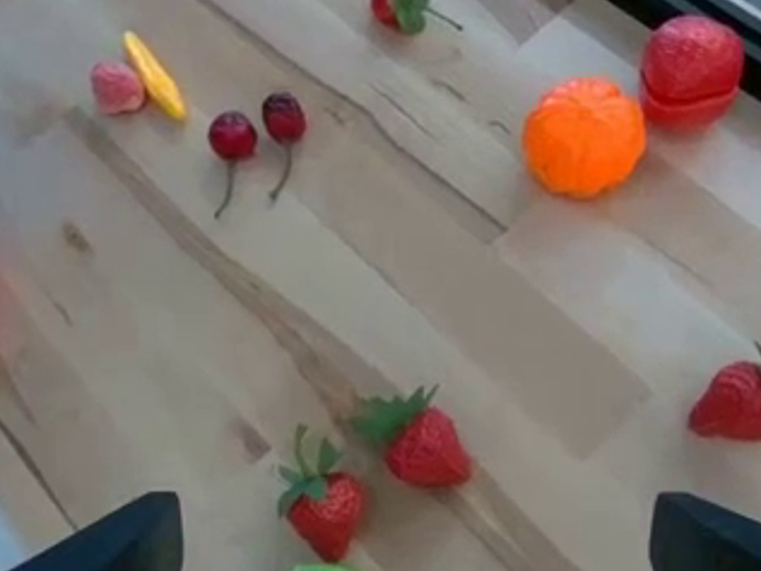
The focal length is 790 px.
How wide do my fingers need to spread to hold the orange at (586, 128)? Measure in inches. Approx. 2.0 in
